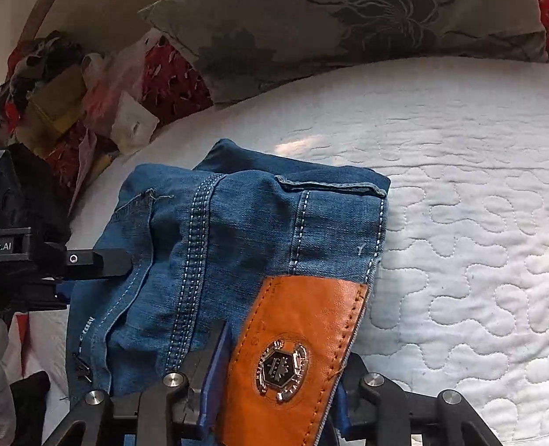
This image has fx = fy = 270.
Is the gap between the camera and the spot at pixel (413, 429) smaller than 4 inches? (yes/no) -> Yes.
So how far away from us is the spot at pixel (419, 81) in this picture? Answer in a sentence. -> The spot at pixel (419, 81) is at a depth of 10.0 inches.
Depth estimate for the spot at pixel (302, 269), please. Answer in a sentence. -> The distance from the camera to the spot at pixel (302, 269) is 4.5 inches.
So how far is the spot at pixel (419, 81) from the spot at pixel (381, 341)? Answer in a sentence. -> In the real scene, the spot at pixel (419, 81) and the spot at pixel (381, 341) are separated by 11.4 inches, point to point.
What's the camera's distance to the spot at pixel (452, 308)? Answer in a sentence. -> Looking through the camera, the spot at pixel (452, 308) is about 4.6 inches away.
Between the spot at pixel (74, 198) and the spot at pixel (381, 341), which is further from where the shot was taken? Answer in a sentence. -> Of the two, the spot at pixel (381, 341) and the spot at pixel (74, 198), the farther is the spot at pixel (74, 198).
